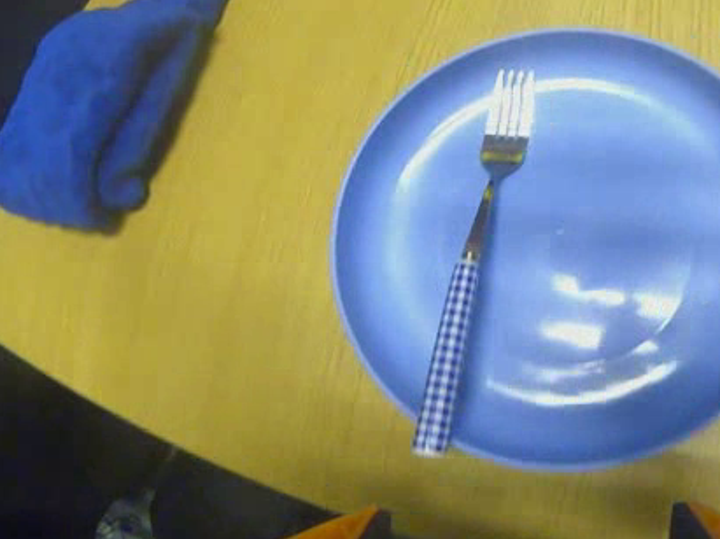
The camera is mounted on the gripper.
From where the picture was taken, the point at (137, 373) is about 36.3 cm away.
The estimated depth of the point at (694, 95) from the camera is 21.8 cm.
Of the point at (349, 270) and the point at (330, 81), the more remote from the camera is the point at (330, 81).
